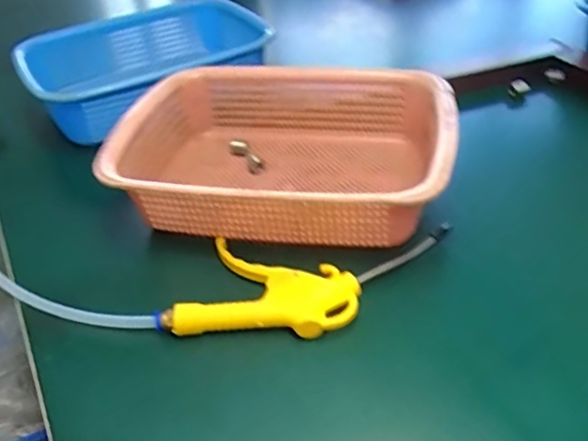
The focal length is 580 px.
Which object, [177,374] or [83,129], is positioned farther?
[83,129]

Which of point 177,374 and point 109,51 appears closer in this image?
point 177,374

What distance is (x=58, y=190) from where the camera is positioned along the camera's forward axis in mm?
727

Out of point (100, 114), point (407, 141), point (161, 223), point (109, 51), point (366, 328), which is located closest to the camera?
point (366, 328)

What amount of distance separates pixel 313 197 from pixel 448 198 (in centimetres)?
14.8

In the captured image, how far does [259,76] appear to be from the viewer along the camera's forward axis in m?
0.61

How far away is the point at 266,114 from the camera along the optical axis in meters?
0.63

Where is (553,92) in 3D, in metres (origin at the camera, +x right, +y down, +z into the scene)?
(0.296, -0.146, 0.660)

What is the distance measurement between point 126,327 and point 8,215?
38.0cm

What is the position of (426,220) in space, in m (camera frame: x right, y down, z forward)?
(0.110, 0.000, 0.485)

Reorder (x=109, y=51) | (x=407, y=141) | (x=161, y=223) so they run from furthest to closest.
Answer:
(x=109, y=51)
(x=407, y=141)
(x=161, y=223)

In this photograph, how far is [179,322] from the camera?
42.3cm

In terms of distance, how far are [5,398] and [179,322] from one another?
2.728 feet

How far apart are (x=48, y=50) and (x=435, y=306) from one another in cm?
60.5

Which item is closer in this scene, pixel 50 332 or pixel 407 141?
pixel 50 332

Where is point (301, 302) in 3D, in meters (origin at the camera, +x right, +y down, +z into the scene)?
(0.006, 0.060, 0.424)

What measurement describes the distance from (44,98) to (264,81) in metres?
0.24

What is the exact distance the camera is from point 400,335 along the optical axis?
0.42m

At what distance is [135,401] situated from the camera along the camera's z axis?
42.6 centimetres

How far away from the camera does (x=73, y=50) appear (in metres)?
0.79

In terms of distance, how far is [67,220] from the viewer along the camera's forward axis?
2.368 feet

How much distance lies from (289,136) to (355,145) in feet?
0.24

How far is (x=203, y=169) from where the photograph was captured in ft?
1.97
